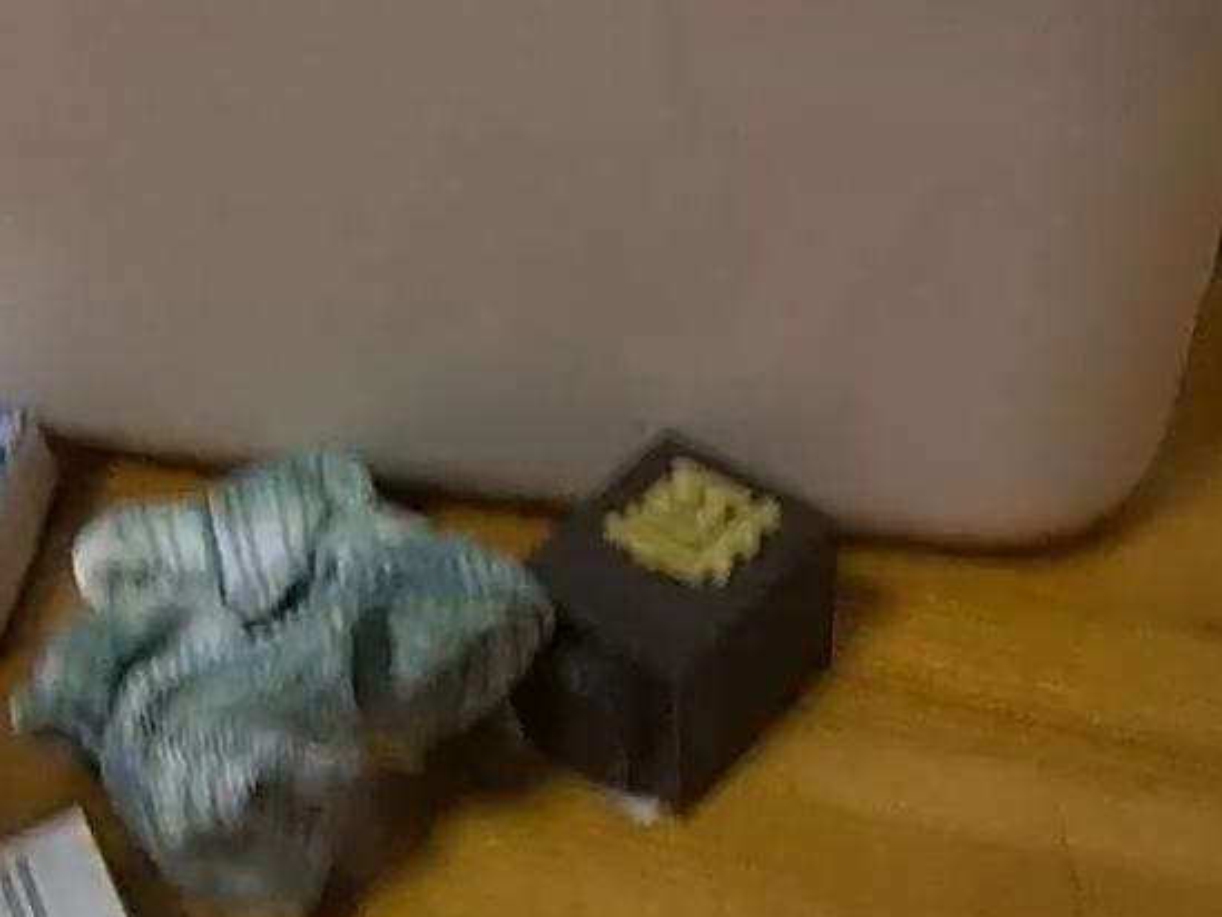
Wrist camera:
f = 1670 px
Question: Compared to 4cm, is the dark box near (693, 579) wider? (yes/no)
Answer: Yes

